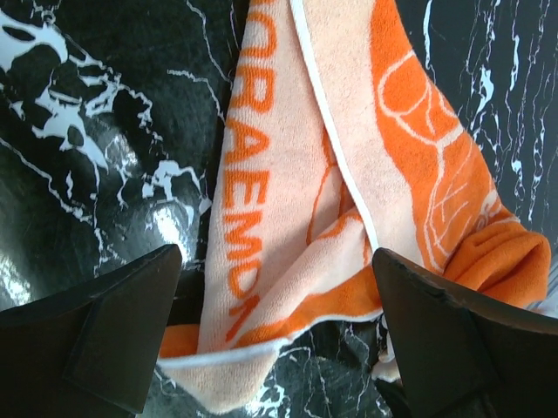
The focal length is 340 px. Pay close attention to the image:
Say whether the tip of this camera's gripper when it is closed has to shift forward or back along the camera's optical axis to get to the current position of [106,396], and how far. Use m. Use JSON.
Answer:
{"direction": "back", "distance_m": 0.061}

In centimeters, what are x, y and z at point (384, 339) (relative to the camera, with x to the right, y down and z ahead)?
(11.1, 13.5, 35.9)

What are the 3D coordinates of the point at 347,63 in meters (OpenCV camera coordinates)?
(0.042, -0.093, 0.210)

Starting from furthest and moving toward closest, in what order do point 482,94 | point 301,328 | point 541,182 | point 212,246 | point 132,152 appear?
point 541,182 > point 482,94 > point 301,328 > point 212,246 > point 132,152

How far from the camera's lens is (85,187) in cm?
16.2

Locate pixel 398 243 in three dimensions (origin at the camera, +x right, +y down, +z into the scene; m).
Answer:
(0.097, 0.025, 0.276)

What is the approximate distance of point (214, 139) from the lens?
191mm

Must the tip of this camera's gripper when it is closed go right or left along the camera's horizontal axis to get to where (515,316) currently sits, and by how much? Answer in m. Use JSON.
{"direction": "right", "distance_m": 0.055}

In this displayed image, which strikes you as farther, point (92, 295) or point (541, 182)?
point (541, 182)

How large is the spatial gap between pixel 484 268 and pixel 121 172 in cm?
32.6

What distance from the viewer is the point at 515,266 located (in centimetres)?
33.3

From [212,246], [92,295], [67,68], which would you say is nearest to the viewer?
[92,295]

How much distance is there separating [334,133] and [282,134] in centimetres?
3.7

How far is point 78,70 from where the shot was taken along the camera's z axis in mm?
147

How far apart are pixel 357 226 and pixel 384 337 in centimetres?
17.7

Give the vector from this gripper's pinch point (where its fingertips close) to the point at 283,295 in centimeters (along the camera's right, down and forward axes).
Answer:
(0.4, 3.0, 5.3)

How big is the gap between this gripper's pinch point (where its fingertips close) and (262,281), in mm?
69

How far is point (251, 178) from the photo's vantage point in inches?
7.61

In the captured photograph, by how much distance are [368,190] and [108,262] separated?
17.2 centimetres

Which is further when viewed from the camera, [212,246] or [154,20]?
[212,246]

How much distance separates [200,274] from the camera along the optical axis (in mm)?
211

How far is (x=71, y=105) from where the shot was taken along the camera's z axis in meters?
0.150

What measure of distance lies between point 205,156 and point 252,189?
0.032m

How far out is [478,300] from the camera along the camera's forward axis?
88mm

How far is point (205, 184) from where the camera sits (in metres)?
0.195

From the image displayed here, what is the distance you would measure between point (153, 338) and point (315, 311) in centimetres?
15.6
